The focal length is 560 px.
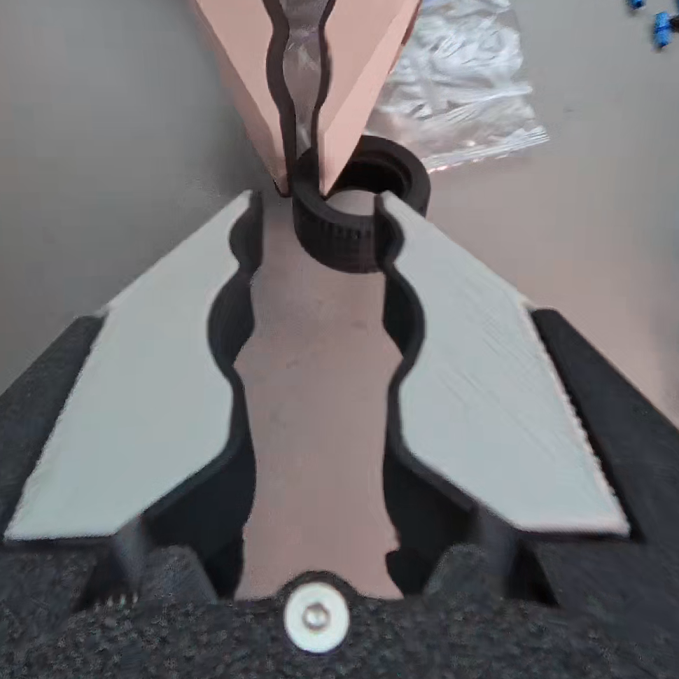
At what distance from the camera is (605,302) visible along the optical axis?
0.217 m

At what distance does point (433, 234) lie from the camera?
0.376 feet

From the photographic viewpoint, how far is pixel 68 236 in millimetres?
197

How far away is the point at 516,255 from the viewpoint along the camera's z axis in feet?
0.711

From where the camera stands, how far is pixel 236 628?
56mm

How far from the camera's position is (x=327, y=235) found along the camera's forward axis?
0.540 feet

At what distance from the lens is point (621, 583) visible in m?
0.064

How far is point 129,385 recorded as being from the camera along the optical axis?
3.22 inches

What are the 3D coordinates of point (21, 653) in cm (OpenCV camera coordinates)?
(-2.8, 2.6, 5.4)

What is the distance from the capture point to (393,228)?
0.399 ft
